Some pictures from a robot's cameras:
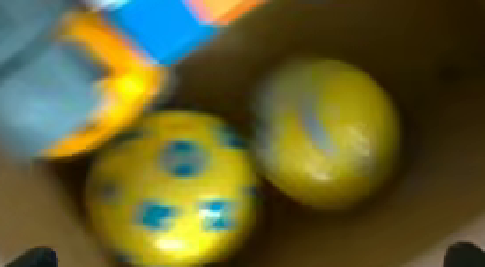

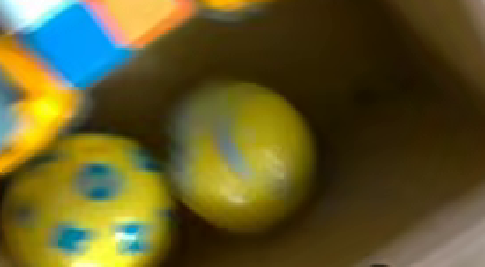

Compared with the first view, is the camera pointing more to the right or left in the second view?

Right.

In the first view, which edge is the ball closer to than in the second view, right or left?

Right.

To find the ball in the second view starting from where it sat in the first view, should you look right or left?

Left.

